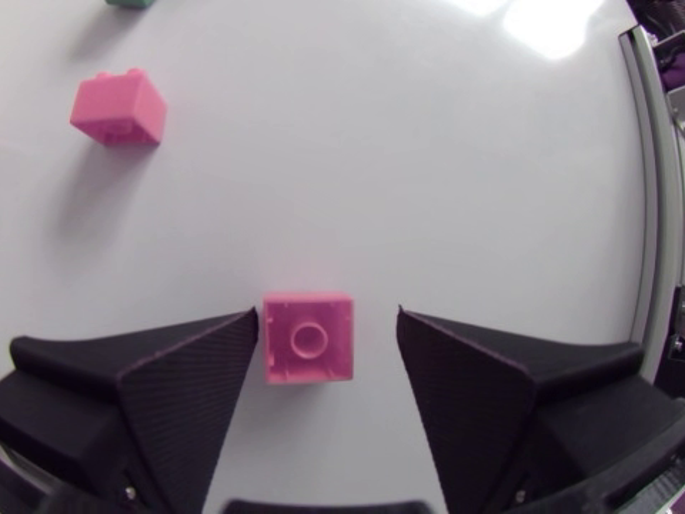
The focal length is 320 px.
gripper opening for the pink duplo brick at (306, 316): 3 cm
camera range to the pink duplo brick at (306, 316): 11 cm
